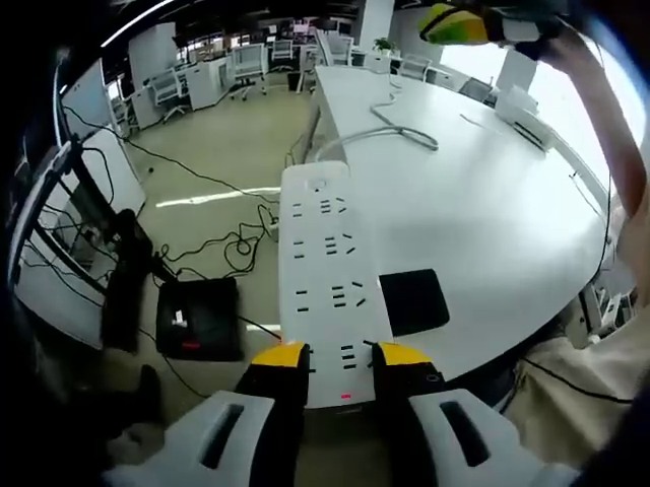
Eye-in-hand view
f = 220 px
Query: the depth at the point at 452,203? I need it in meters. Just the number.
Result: 0.233
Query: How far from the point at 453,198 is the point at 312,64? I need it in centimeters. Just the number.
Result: 399.2
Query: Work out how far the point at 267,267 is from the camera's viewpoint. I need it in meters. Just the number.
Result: 0.968
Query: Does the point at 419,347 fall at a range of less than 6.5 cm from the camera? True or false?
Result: False
